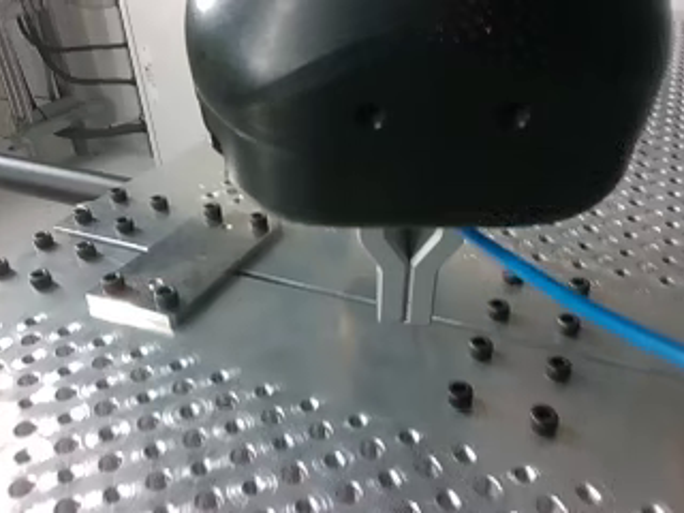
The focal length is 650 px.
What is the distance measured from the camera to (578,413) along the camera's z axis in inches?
9.22

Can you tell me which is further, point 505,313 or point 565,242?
point 565,242

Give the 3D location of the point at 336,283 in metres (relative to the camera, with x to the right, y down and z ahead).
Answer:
(-0.003, 0.013, 0.315)

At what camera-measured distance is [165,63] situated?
177.0 centimetres

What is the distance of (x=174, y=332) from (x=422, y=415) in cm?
11.7

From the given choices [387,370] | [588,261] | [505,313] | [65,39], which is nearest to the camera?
[387,370]

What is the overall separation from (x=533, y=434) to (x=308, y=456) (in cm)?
7.9

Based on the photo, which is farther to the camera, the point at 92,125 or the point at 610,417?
the point at 92,125

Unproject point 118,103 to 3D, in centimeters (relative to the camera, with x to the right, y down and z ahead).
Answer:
(-73.5, -50.3, 218.4)

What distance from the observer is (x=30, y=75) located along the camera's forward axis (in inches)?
81.81

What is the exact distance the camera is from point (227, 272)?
322 millimetres

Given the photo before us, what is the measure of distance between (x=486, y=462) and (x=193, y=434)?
0.340 ft

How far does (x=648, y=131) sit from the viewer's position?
1.543 feet

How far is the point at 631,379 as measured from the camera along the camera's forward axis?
24.9 cm

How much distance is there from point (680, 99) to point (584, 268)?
291 mm

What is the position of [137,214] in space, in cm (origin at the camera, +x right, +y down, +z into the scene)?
(-11.9, -2.4, 38.4)

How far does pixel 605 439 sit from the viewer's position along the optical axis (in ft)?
0.733

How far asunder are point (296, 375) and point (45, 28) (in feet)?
6.954

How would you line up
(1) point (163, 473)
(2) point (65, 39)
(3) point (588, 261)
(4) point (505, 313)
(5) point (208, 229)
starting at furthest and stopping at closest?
(2) point (65, 39)
(5) point (208, 229)
(3) point (588, 261)
(4) point (505, 313)
(1) point (163, 473)

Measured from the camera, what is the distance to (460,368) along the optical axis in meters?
0.258

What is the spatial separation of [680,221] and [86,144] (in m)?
2.177

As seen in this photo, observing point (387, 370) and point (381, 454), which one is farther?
point (387, 370)

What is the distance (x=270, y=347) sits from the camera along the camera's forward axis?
0.274 meters
